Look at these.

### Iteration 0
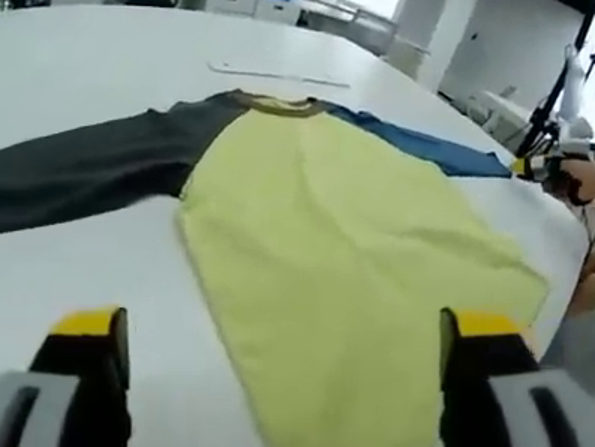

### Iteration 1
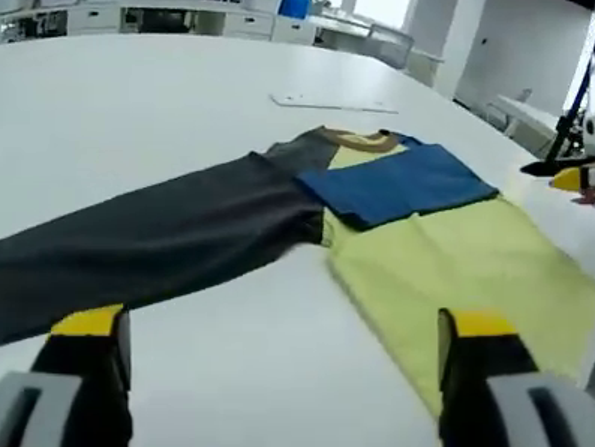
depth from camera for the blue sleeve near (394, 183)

Approx. 36.5 cm.

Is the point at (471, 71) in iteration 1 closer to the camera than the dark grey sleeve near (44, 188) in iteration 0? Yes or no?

No.

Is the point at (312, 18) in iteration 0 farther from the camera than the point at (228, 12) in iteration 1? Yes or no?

Yes.

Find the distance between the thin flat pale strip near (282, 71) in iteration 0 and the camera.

Approx. 56.0 cm.

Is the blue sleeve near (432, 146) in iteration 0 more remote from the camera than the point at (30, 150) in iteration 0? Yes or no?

Yes.

